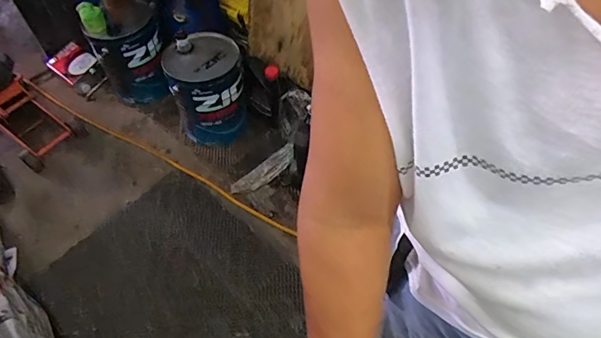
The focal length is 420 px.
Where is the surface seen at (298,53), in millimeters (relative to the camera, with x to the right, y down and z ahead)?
(-9, -448, 1625)

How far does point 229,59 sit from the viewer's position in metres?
1.520

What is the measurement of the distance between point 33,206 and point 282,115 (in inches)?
40.70

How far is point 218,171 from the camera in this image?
1.703 metres

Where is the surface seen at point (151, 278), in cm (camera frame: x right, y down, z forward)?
(-51.8, 38.3, 143.2)

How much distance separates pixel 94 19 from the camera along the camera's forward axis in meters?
1.689

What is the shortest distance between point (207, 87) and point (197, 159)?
1.195 ft

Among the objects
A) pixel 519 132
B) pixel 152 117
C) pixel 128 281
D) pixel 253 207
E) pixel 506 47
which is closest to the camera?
pixel 506 47

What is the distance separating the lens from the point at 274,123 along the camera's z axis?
1.744m

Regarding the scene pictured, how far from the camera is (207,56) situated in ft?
5.103

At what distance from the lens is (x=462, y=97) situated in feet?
0.809

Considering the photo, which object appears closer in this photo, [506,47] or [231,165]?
[506,47]

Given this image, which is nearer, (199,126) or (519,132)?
(519,132)

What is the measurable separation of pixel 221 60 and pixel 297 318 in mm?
955

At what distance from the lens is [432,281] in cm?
52.7

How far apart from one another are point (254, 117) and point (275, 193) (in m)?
0.354

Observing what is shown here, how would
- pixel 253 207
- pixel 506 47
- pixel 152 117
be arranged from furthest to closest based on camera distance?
pixel 152 117
pixel 253 207
pixel 506 47

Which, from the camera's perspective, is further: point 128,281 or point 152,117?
point 152,117

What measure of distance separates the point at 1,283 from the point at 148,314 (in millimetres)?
430

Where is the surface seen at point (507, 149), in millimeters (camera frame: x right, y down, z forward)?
(125, -12, 258)

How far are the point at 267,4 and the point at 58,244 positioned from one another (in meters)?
1.168

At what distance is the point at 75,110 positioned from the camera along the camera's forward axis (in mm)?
1882

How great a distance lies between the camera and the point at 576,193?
270mm
